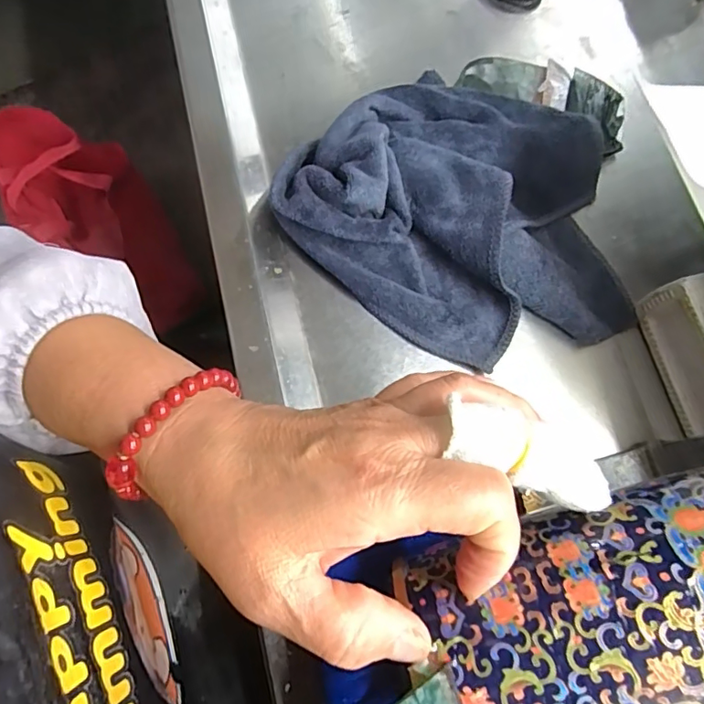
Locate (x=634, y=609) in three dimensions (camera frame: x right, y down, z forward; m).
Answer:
(0.091, 0.083, 0.169)

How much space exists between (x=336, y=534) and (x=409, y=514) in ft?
0.078

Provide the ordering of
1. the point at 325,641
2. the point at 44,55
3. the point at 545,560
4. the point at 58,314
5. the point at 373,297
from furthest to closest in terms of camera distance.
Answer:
the point at 44,55
the point at 373,297
the point at 58,314
the point at 545,560
the point at 325,641

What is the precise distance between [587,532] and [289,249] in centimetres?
22.9

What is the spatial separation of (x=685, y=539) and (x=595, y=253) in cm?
22.3

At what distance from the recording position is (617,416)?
32.6 centimetres

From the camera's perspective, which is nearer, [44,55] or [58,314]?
[58,314]

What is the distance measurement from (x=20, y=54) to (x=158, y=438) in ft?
5.172

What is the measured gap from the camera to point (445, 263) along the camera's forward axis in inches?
13.23

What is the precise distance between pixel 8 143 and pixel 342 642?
811mm

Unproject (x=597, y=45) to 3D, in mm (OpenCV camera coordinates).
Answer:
(192, -240, 411)

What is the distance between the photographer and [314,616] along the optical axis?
16.2 centimetres

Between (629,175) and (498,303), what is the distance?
154 mm

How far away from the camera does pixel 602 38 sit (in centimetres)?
41.3

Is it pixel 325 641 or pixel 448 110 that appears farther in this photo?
pixel 448 110

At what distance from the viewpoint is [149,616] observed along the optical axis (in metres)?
0.296

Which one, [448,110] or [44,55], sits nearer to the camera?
[448,110]

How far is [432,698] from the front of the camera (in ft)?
0.537

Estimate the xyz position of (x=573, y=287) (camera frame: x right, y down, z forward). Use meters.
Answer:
(0.140, -0.041, 0.331)

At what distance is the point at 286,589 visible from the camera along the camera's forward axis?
0.537 feet

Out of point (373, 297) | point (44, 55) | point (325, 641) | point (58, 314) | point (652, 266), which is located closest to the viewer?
point (325, 641)

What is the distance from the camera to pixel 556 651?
170 millimetres

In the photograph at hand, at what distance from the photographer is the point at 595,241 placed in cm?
36.0
